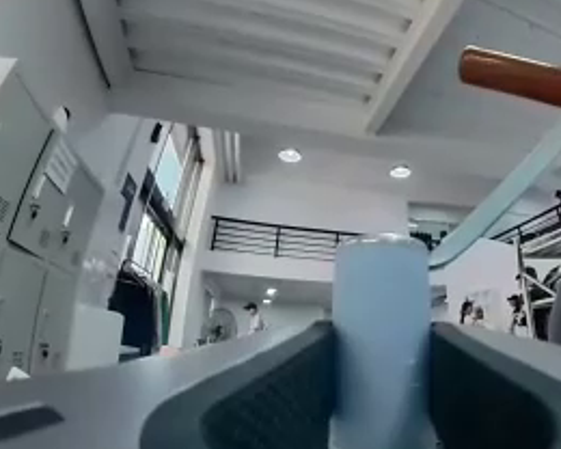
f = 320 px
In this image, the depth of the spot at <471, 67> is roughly 10.9 cm.
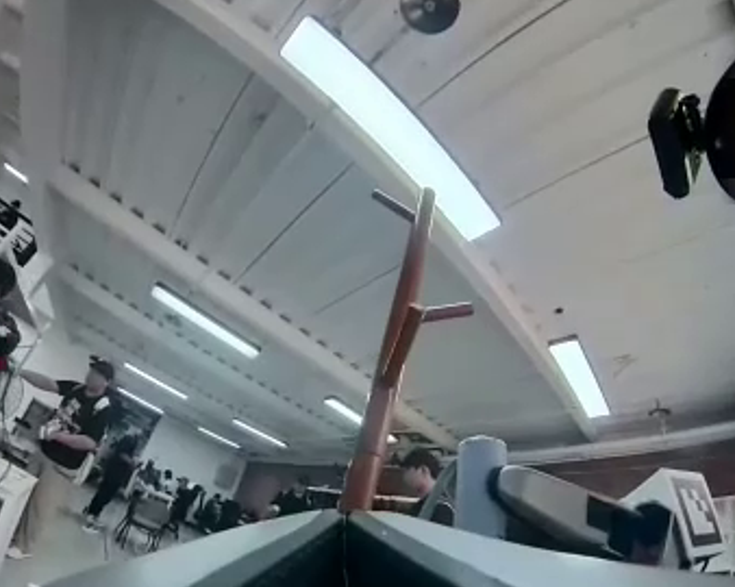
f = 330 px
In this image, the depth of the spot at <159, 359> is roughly 431.2 cm.
